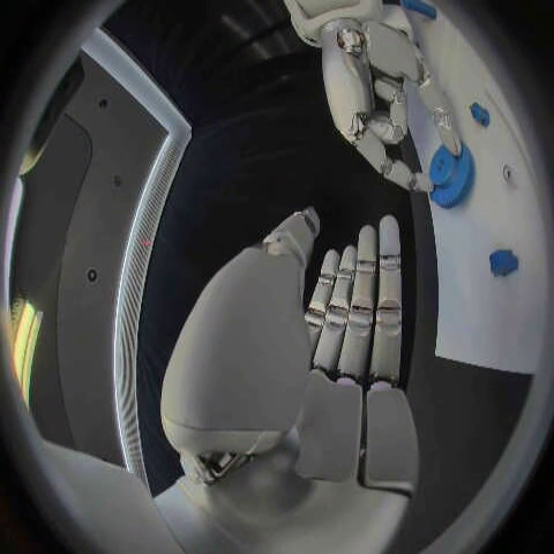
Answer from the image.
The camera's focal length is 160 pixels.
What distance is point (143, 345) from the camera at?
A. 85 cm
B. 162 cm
A.
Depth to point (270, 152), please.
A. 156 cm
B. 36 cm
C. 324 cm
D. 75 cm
D.
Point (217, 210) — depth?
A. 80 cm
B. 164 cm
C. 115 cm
A.
